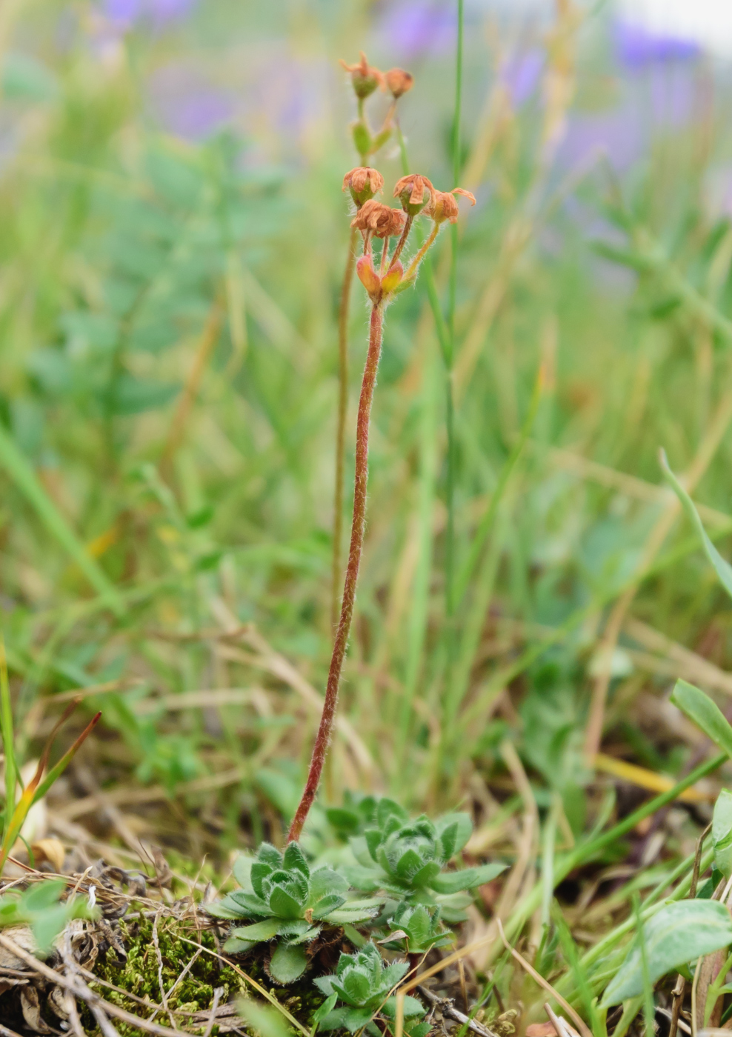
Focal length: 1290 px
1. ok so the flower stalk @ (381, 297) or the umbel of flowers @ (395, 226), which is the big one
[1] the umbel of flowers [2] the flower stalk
2
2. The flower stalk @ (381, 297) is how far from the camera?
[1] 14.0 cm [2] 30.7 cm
1
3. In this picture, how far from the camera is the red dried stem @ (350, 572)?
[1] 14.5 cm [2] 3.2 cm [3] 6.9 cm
1
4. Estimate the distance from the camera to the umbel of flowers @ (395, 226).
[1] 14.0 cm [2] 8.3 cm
1
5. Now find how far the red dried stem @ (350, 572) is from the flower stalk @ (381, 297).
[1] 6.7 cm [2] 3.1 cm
2
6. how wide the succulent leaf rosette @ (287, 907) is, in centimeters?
1.9 cm
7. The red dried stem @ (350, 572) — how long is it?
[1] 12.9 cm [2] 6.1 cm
2
